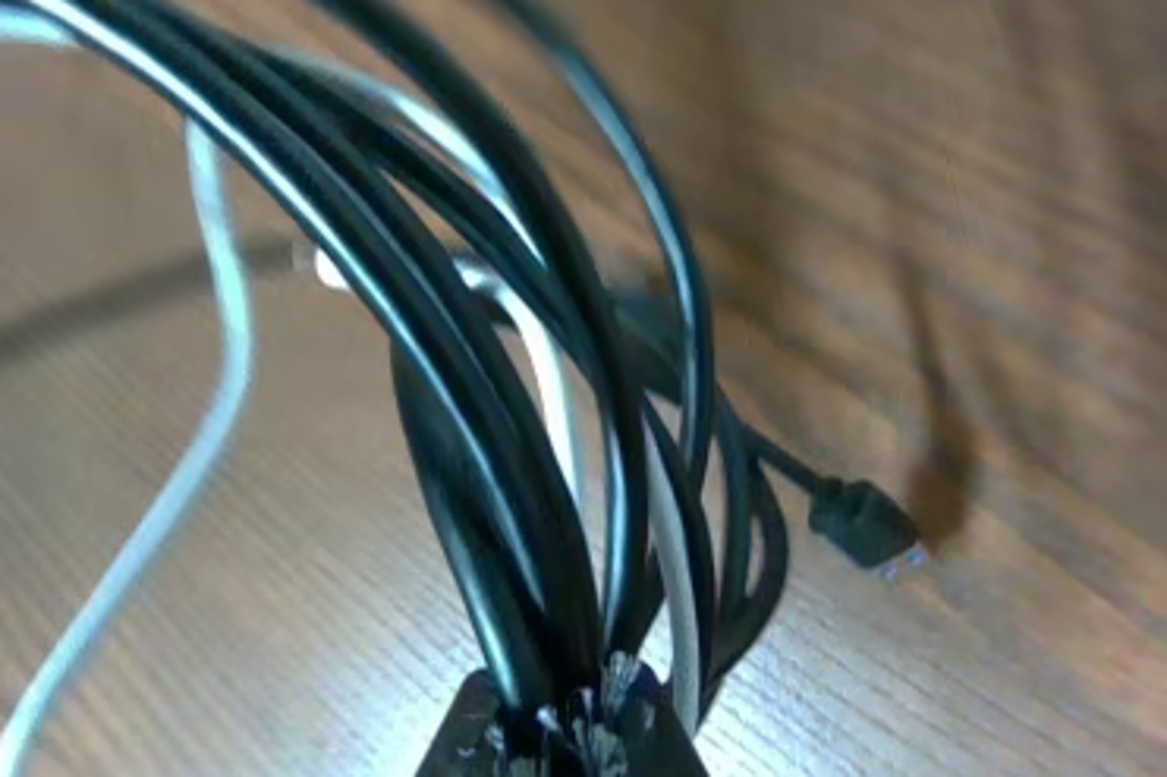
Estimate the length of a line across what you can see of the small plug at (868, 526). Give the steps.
Real span ≈ 2.5 cm
Endpoints: (818, 488), (916, 562)
Span in pixels = √((916 - 818)² + (562 - 488)²) = 123 px
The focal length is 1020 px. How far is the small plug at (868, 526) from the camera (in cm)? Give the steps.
Depth = focal length × real span / span in pixels = 1020 × 2.5 / 123 = 20.7 cm
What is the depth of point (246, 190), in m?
0.315
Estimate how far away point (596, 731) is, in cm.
8.1
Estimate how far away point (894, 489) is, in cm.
22.0
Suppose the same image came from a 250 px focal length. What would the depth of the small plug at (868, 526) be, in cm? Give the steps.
Depth = focal length × real span / span in pixels = 250 × 2.5 / 123 = 5.1 cm
